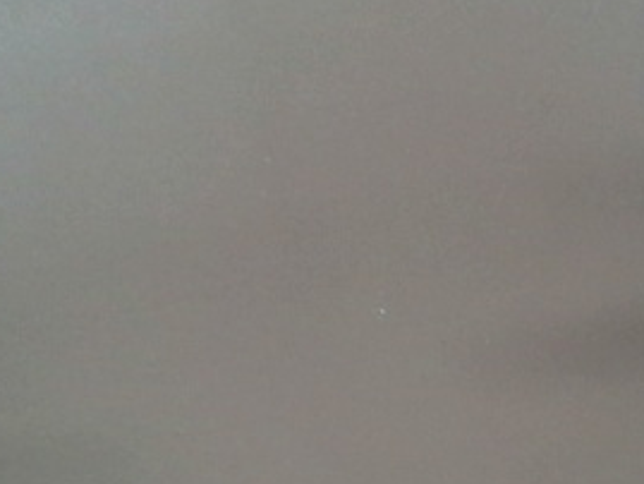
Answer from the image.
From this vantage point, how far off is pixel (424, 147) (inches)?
19.9in.
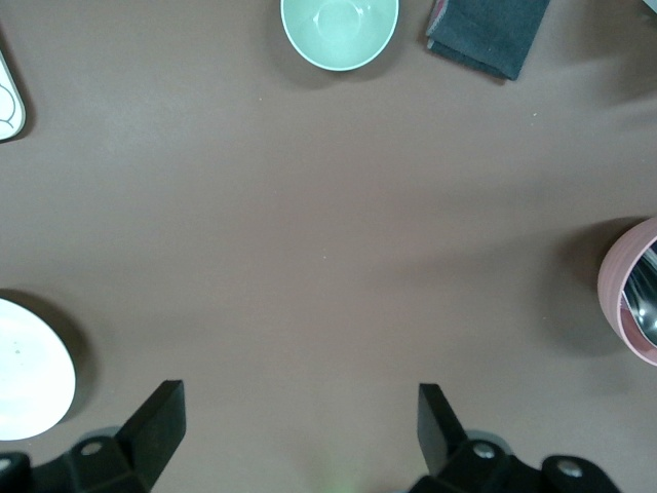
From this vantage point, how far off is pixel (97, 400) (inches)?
23.0in.
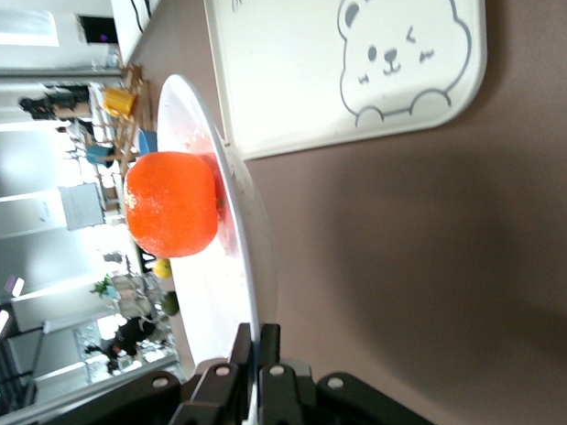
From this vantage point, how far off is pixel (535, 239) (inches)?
7.2in.
